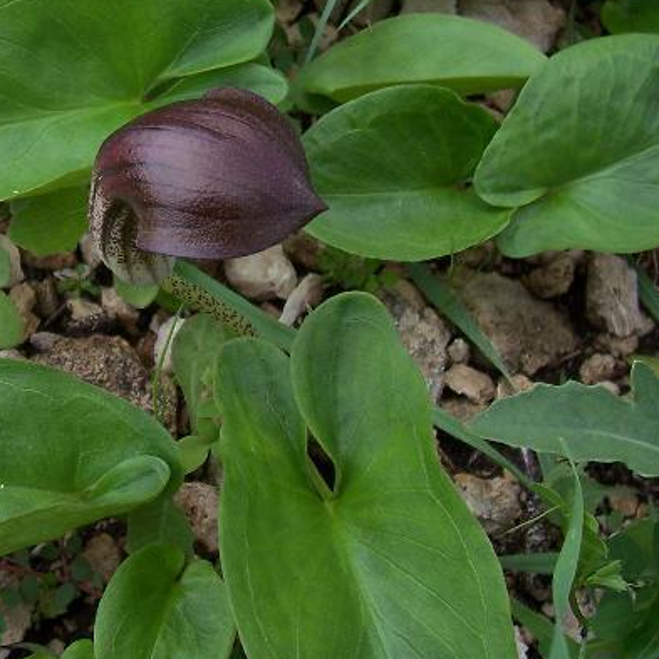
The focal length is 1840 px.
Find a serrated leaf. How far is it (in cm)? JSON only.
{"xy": [622, 433], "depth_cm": 38.8}
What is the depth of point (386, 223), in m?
0.412
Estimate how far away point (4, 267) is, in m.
0.428
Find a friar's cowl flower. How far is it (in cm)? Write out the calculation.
Location: (198, 185)
Edge pixels: (91, 222), (300, 150)
Apparent span = √((300 − 91)² + (222 − 150)²) = 221 px
True span ≈ 4.3 cm
Depth = focal length × true span / apparent span = 1840 × 4.3 / 221 = 35.8 cm
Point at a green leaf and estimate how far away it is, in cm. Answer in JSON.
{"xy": [44, 74], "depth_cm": 39.2}
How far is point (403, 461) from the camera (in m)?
0.365
